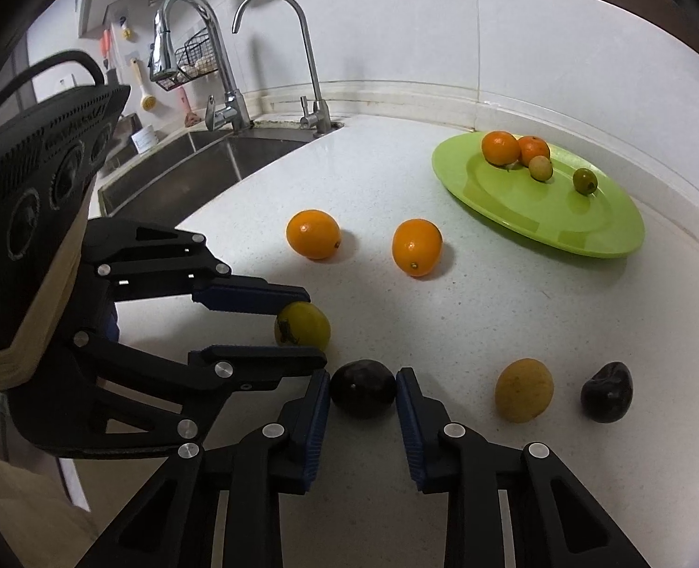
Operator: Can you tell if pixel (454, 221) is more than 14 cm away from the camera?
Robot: yes
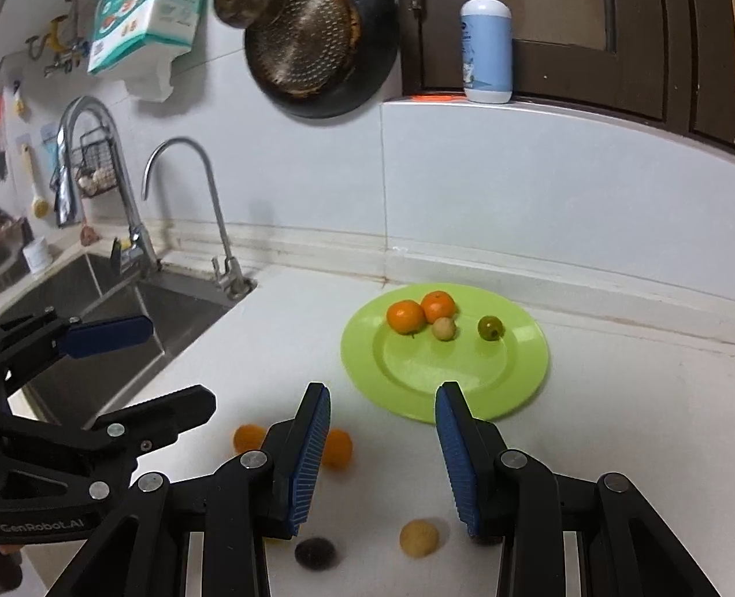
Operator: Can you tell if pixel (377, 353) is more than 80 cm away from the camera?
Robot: no
